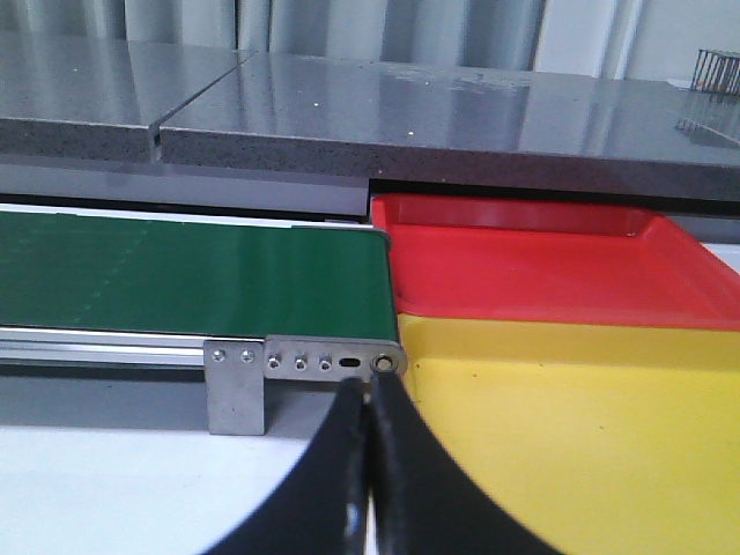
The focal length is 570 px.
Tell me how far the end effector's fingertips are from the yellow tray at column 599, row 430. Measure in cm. Around 29.8 centimeters
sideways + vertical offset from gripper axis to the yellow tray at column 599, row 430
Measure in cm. 14.4 centimeters to the right, 15.7 centimeters down
